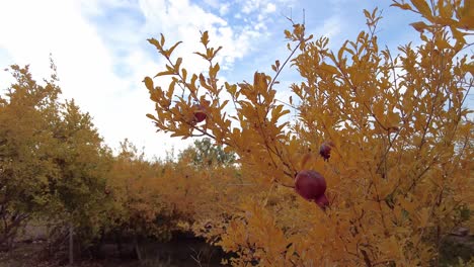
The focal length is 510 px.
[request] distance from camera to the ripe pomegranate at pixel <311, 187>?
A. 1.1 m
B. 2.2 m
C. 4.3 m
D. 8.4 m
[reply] A. 1.1 m
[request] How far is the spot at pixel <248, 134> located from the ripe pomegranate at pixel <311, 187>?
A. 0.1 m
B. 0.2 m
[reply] B. 0.2 m
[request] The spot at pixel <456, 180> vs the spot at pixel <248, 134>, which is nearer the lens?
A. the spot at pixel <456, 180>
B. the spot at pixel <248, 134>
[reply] B. the spot at pixel <248, 134>
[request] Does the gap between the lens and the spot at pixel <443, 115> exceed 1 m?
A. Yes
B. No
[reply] A. Yes
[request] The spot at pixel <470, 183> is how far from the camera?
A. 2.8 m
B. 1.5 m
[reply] B. 1.5 m
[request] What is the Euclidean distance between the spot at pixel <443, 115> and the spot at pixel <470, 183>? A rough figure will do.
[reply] 0.2 m
